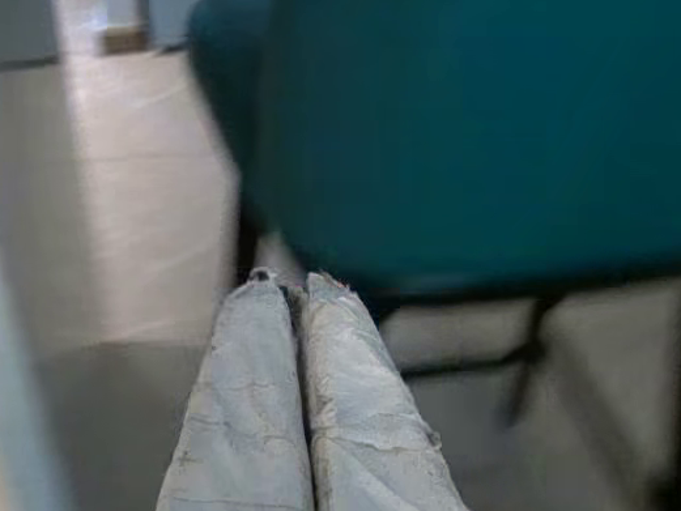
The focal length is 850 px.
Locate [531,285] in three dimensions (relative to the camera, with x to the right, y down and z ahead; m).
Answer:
(0.113, 0.020, 0.533)

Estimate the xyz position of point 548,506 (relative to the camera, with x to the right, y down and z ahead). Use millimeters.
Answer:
(261, 320, 1090)

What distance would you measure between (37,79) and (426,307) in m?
0.420

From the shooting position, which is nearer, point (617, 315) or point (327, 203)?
point (327, 203)

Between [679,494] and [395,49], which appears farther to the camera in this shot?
[679,494]

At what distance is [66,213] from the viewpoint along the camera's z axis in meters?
0.843

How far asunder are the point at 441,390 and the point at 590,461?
22.2cm

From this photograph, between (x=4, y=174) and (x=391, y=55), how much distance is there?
27.0 cm

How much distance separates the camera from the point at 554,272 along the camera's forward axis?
52.4cm

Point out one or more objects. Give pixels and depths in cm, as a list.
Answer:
- teal stool (552, 79): 42.3 cm

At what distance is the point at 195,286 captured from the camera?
1437 millimetres

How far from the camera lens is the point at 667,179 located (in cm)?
49.1

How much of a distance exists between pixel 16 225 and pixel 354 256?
0.233 metres

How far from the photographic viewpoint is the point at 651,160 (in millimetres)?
477

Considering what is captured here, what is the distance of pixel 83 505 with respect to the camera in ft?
2.283

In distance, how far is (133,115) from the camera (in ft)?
6.358

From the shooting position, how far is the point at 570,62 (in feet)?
1.373

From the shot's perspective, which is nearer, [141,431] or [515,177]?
[515,177]
